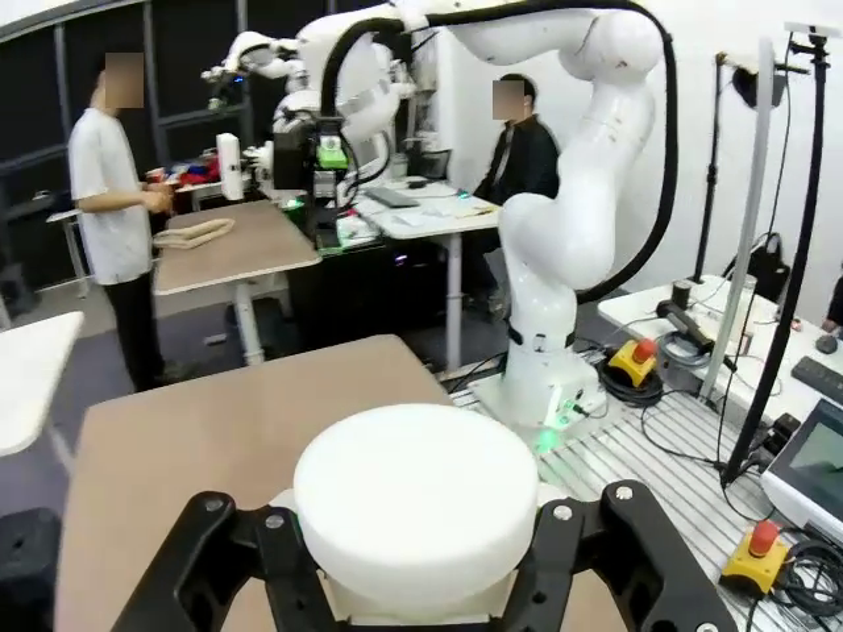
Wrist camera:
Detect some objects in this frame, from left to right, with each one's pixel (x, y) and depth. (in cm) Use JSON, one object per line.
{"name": "beige folded cloth", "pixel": [192, 237], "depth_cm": 189.1}
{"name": "red emergency stop button", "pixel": [646, 349], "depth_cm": 89.8}
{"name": "red emergency stop button", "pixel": [765, 533], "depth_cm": 46.3}
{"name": "black handbag", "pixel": [767, 265], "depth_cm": 191.5}
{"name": "black keyboard", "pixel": [808, 370], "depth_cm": 83.0}
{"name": "black computer mouse", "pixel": [827, 344], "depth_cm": 93.6}

